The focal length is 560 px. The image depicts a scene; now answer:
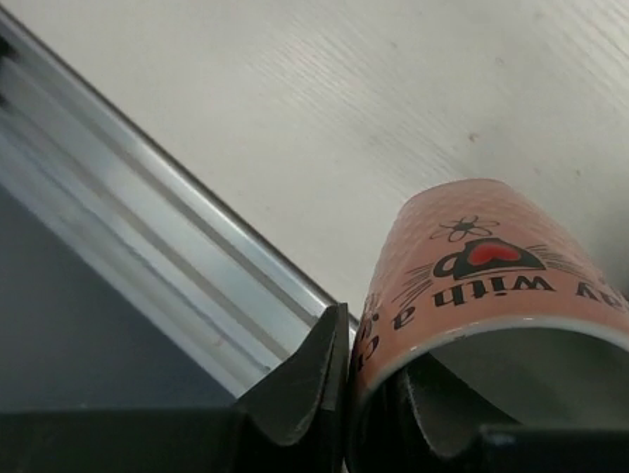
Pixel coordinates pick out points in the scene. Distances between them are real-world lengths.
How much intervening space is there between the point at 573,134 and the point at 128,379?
0.312 m

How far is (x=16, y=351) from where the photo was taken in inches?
16.52

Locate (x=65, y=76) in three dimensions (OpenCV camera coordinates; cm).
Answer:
(-14.1, -9.1, 32.7)

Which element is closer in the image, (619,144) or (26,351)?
(619,144)

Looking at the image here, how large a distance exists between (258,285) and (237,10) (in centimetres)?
14.5

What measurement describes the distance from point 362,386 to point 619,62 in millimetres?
201

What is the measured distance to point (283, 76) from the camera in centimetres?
28.0

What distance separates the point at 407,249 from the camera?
132 mm

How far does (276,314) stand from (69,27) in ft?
0.645

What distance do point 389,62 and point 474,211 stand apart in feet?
0.484

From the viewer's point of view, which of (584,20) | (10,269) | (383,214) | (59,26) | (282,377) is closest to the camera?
(282,377)

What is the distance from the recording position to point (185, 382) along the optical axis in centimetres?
35.9

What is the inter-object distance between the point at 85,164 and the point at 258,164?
0.363 ft

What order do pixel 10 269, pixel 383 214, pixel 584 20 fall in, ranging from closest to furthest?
pixel 584 20, pixel 383 214, pixel 10 269

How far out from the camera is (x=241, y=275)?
31.8cm

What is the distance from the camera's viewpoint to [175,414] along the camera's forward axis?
0.132ft

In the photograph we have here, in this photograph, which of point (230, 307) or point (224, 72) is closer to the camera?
point (224, 72)

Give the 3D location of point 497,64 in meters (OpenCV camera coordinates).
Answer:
(0.082, -0.078, 0.242)

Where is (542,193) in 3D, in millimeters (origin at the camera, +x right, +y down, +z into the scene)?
(106, -20, 249)

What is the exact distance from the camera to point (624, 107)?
0.227m

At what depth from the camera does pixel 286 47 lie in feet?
0.905

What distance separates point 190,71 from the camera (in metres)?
0.298

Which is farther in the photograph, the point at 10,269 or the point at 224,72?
the point at 10,269
